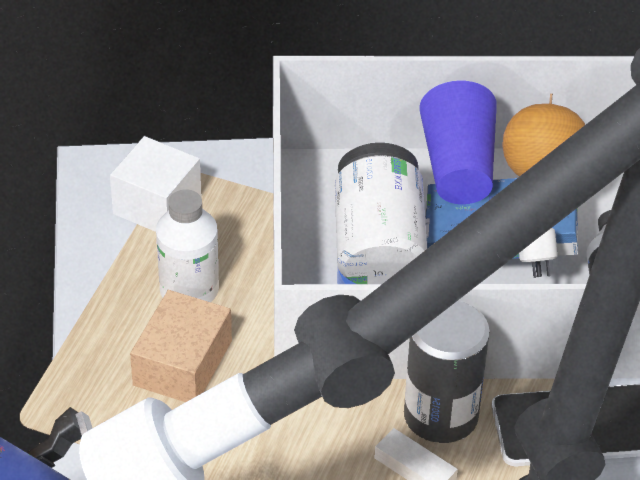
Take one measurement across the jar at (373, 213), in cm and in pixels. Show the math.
Real size ≈ 7.9 cm
Endpoints: (336, 215), (424, 212)
Size in the image = √((424 - 336)² + (215 - 212)²) = 88 px
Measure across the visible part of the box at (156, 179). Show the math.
Real size ≈ 8.0 cm
Endpoints: (139, 224), (170, 147)
Size in the image = √((170 - 139)² + (224 - 147)²) = 83 px
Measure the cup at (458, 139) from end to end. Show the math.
Real size ≈ 11.5 cm
Endpoints: (458, 81), (458, 203)
Size in the image = 203 - 81 = 122 px
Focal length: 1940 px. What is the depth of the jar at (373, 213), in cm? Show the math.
Depth = focal length × real size / size in the image = 1940 × 7.9 / 88 = 174.2 cm
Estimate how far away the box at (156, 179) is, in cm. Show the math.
Depth = focal length × real size / size in the image = 1940 × 8.0 / 83 = 187.0 cm
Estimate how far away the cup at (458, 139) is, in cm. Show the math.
Depth = focal length × real size / size in the image = 1940 × 11.5 / 122 = 182.9 cm
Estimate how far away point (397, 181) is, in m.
1.740
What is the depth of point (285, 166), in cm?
191.4
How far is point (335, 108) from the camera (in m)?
1.893
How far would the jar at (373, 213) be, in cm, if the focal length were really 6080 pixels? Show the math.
Depth = focal length × real size / size in the image = 6080 × 7.9 / 88 = 545.8 cm
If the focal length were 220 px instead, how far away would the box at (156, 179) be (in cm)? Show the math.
Depth = focal length × real size / size in the image = 220 × 8.0 / 83 = 21.2 cm
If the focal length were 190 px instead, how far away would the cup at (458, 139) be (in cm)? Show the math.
Depth = focal length × real size / size in the image = 190 × 11.5 / 122 = 17.9 cm
